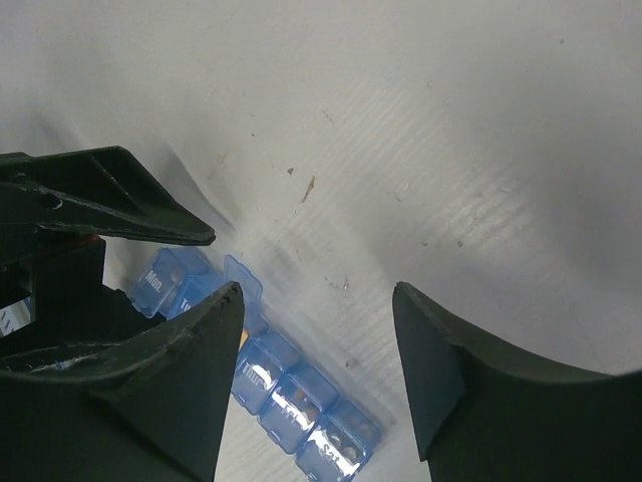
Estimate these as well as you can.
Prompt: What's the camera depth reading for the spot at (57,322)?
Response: 23.2 cm

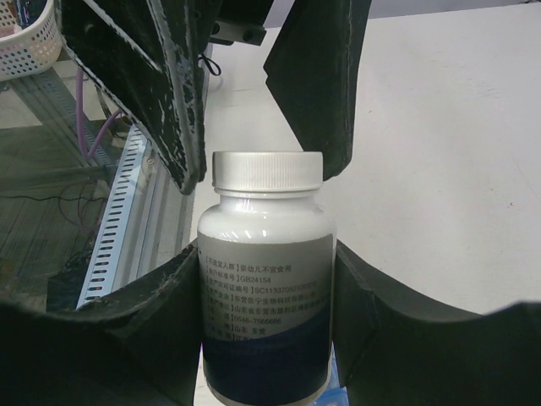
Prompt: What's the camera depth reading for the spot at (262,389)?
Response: 10.6 cm

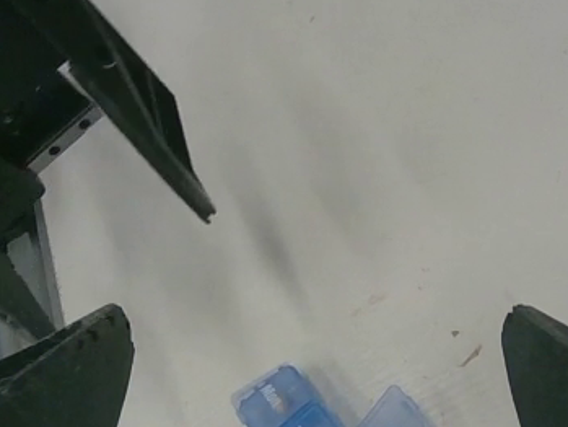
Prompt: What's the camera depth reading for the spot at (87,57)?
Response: 26.5 cm

